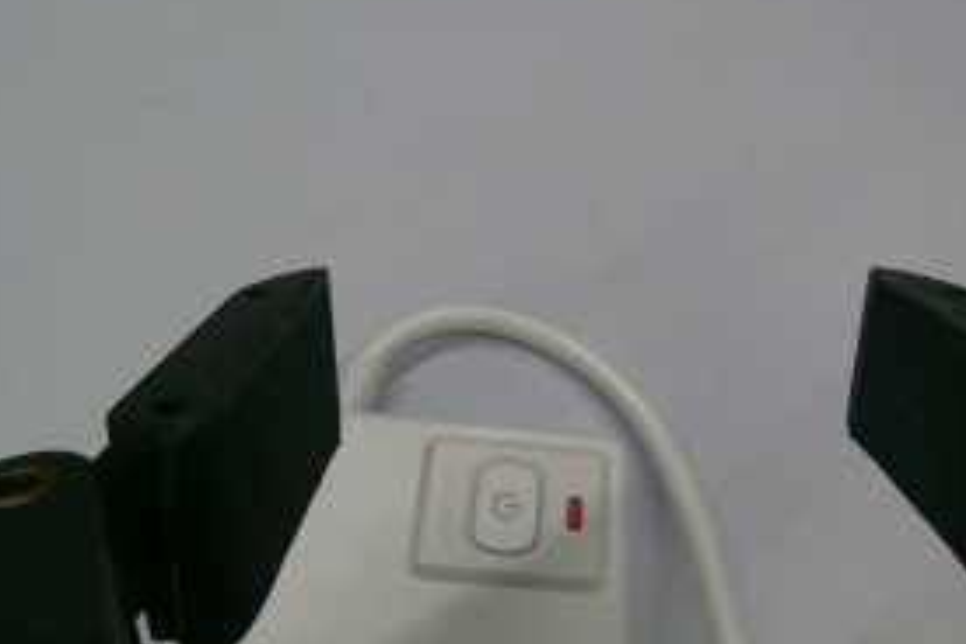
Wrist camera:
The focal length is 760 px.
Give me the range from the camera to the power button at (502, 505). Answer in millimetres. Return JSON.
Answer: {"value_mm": 152}
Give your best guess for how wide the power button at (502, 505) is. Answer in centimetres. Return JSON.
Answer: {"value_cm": 1.3}
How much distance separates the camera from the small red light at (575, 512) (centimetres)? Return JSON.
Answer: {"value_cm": 15.2}
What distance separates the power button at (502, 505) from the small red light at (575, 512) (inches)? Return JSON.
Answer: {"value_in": 0.6}
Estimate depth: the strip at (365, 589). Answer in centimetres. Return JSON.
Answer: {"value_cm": 14.5}
